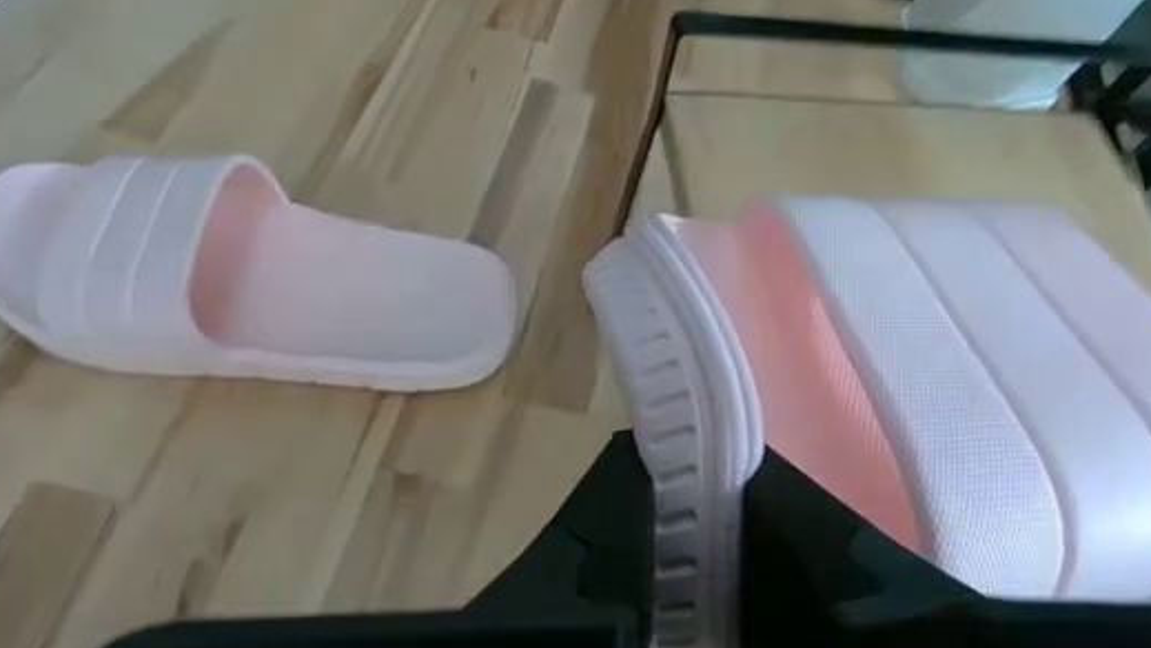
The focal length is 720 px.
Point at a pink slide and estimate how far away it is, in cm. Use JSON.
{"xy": [151, 262], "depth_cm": 29.6}
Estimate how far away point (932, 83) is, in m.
0.53
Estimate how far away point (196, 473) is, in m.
0.31
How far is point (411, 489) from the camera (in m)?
0.33
